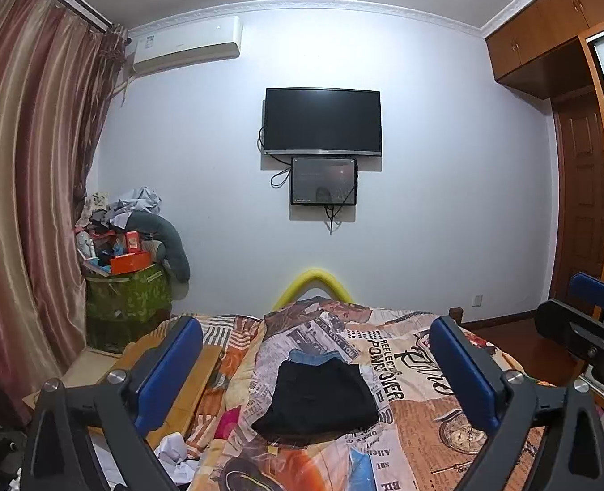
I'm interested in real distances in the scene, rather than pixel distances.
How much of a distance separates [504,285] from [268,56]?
8.197ft

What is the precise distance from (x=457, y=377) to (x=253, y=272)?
1.708m

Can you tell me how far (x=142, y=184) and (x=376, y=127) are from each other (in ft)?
5.298

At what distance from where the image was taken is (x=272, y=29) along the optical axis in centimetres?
150.6

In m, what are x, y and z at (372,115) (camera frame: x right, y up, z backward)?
(0.437, 0.814, -1.547)

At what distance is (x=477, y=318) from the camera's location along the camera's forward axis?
6.003 feet

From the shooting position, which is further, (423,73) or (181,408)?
(423,73)

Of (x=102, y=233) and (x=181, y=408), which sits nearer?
(x=181, y=408)

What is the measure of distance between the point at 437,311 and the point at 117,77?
3088 millimetres

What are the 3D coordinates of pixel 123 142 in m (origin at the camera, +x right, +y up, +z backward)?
(-1.344, 0.757, -1.628)

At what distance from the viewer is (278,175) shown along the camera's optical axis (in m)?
1.673

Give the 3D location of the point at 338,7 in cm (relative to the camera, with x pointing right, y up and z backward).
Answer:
(24.0, 177.5, -146.4)

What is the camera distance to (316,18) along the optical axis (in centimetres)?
148.7

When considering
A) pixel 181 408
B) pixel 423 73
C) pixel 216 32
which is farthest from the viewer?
pixel 423 73

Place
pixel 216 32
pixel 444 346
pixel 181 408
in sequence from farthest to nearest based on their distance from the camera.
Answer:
1. pixel 216 32
2. pixel 181 408
3. pixel 444 346

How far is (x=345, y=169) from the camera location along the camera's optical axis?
5.223ft

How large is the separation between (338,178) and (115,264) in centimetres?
139.5

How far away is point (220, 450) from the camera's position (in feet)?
1.237

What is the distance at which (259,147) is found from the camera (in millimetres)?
1645

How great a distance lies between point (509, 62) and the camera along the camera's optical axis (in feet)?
4.147

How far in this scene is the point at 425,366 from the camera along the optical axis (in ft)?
2.201

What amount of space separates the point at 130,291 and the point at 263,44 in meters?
1.796

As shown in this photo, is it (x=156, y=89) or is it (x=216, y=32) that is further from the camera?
(x=156, y=89)
